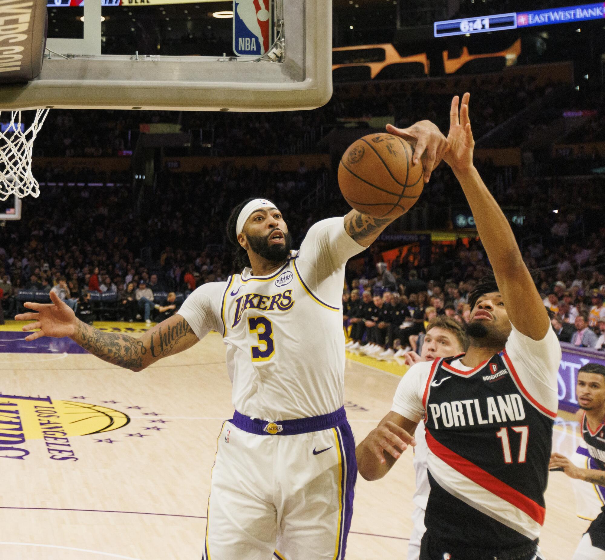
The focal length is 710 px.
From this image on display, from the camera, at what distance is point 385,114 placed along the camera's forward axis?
83.6 ft

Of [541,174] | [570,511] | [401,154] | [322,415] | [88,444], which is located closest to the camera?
[401,154]

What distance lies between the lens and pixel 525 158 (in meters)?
23.3

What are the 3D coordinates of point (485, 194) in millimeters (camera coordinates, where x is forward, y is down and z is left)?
(2203, -263, -564)

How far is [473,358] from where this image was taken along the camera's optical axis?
9.02 ft

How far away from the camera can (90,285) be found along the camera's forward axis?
815 inches

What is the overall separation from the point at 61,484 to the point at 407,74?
2093 centimetres

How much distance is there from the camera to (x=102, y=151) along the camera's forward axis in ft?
86.9

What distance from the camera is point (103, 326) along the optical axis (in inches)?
728

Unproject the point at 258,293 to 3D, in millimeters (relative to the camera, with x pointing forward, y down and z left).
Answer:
(3328, 61, 205)

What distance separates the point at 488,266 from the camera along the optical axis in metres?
19.1

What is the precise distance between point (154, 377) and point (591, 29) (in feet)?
64.4

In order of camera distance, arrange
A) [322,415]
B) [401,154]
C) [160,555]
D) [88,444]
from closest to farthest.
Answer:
[401,154] < [322,415] < [160,555] < [88,444]

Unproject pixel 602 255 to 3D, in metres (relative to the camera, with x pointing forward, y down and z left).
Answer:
(18.17, -0.63, -7.65)

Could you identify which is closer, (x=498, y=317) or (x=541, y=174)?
(x=498, y=317)

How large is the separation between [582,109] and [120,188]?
16.1 m

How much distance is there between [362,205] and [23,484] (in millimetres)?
5058

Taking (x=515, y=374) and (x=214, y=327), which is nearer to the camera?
(x=515, y=374)

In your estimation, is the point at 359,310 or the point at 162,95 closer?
the point at 162,95

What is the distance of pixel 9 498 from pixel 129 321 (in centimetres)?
1394

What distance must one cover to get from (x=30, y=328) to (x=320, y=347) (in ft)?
4.19

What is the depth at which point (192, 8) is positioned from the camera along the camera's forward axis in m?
4.99

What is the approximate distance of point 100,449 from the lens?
7.54 m
